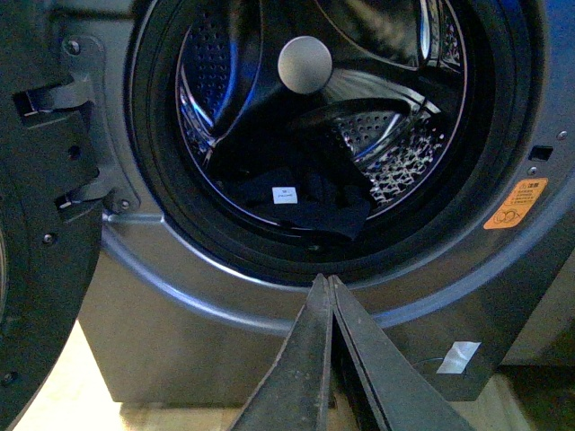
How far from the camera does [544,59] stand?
0.30m

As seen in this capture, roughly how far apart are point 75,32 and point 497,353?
63.8cm

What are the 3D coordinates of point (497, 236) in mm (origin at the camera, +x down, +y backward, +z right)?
(18, -407, 240)

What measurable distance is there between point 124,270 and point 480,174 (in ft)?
1.33

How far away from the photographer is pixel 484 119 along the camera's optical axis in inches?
13.88

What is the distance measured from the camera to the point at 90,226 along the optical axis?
1.072 feet

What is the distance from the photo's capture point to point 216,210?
438mm

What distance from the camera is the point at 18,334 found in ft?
0.94

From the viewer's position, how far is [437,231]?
42.2 cm

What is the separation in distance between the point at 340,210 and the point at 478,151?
201 mm

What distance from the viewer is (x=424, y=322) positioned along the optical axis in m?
0.48

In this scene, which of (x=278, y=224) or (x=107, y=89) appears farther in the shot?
(x=278, y=224)

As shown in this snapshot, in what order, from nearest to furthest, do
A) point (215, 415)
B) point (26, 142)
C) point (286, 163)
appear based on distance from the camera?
point (26, 142) < point (215, 415) < point (286, 163)

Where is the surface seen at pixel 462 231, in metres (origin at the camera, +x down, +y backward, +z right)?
(0.012, -0.407, 0.200)

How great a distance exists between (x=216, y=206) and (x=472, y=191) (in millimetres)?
294

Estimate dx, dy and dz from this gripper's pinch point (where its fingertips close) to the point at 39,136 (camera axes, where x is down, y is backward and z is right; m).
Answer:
(-0.082, -0.164, -0.196)

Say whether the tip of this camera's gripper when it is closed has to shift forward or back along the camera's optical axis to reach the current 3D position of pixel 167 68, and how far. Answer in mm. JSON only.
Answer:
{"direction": "forward", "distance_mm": 206}

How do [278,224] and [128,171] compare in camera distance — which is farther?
[278,224]

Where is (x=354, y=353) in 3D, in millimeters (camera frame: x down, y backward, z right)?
(26, -70, 13)

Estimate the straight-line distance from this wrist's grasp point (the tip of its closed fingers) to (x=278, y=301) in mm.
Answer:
374

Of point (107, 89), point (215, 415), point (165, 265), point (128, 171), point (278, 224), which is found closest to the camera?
point (107, 89)

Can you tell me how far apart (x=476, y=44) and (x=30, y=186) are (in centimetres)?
39.5

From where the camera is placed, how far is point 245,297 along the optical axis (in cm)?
46.0

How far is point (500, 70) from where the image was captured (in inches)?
12.36

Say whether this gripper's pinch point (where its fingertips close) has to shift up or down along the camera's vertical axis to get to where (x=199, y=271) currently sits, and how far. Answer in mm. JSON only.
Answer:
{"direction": "down", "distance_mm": 43}

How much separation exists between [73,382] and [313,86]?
28.15 inches

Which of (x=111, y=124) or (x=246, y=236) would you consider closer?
(x=111, y=124)
